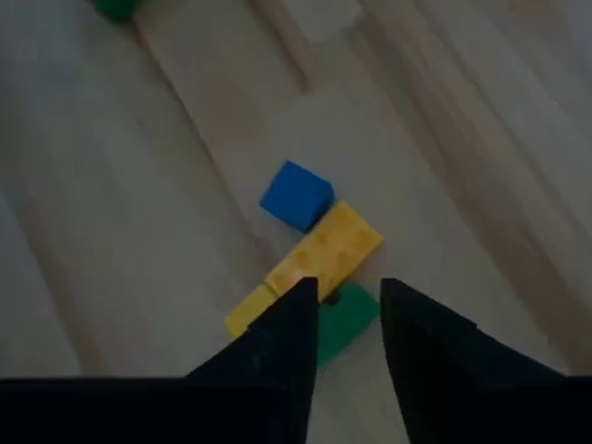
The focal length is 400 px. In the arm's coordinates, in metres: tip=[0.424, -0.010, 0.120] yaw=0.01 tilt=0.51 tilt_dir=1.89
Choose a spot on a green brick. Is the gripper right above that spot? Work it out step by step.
Green brick: at (343, 317)
Going straight down, the gripper lands at: (368, 284)
Offset right in the image ≈ -0.012 m
Offset up in the image ≈ -0.017 m
Image right, in the arm's axes = (cos(yaw), sin(yaw)) = (cos(0.01), sin(0.01)) = (1.000, 0.010)
Image up, in the arm's axes = (-sin(yaw), cos(yaw)) = (-0.010, 1.000)
Move = offset right * image right + offset up * image up = -0.012 * (1.000, 0.010) + (-0.017) * (-0.010, 1.000) = (-0.012, -0.017) m
New position = tip + move = (0.424, -0.010) + (-0.012, -0.017) = (0.412, -0.027) m
Length of the move = sqrt((-0.012)^2 + (-0.017)^2) = 0.021 m
Lined up (within 0.02 m)? 0.021 >= 0.02, so no
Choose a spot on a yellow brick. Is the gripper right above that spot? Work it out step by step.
Yellow brick: at (317, 258)
Going straight down, the gripper lands at: (368, 284)
Offset right in the image ≈ -0.028 m
Offset up in the image ≈ 0.014 m
Image right, in the arm's axes = (cos(yaw), sin(yaw)) = (cos(0.01), sin(0.01)) = (1.000, 0.010)
Image up, in the arm's axes = (-sin(yaw), cos(yaw)) = (-0.010, 1.000)
Move = offset right * image right + offset up * image up = -0.028 * (1.000, 0.010) + 0.014 * (-0.010, 1.000) = (-0.028, 0.014) m
New position = tip + move = (0.424, -0.010) + (-0.028, 0.014) = (0.396, 0.004) m
Length of the move = sqrt((-0.028)^2 + 0.014^2) = 0.031 m
Lined up (within 0.02 m)? 0.031 >= 0.02, so no
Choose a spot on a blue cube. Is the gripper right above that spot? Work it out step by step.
Blue cube: at (295, 195)
Going straight down, the gripper lands at: (368, 284)
Offset right in the image ≈ -0.039 m
Offset up in the image ≈ 0.048 m
Image right, in the arm's axes = (cos(yaw), sin(yaw)) = (cos(0.01), sin(0.01)) = (1.000, 0.010)
Image up, in the arm's axes = (-sin(yaw), cos(yaw)) = (-0.010, 1.000)
Move = offset right * image right + offset up * image up = -0.039 * (1.000, 0.010) + 0.048 * (-0.010, 1.000) = (-0.039, 0.048) m
New position = tip + move = (0.424, -0.010) + (-0.039, 0.048) = (0.385, 0.038) m
Length of the move = sqrt((-0.039)^2 + 0.048^2) = 0.062 m
Lined up (within 0.02 m)? 0.062 >= 0.02, so no
